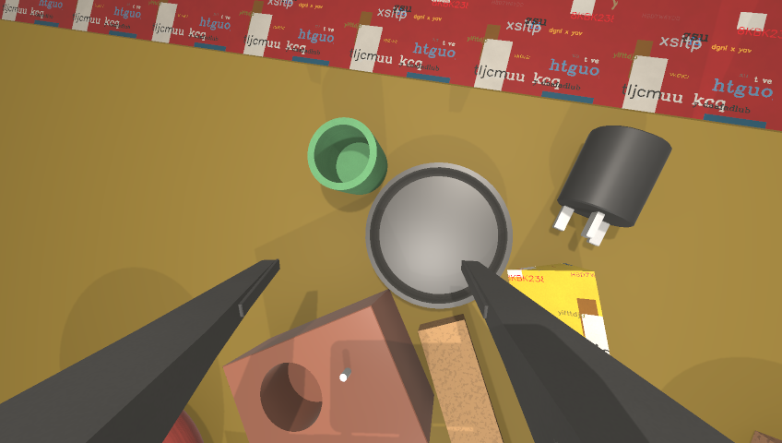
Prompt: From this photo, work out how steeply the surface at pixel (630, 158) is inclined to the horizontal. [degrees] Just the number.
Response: 2

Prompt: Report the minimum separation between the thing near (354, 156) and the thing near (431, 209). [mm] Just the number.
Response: 6

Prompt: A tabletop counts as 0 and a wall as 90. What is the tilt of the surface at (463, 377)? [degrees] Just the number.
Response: 0

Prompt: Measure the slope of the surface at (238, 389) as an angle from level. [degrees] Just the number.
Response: 0

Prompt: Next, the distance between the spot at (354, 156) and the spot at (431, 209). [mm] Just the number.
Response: 69

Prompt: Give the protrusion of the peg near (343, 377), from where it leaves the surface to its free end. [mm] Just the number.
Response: 8

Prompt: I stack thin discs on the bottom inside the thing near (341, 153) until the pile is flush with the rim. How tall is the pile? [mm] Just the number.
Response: 35

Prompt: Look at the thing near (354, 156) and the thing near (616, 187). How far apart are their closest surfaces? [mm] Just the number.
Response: 113

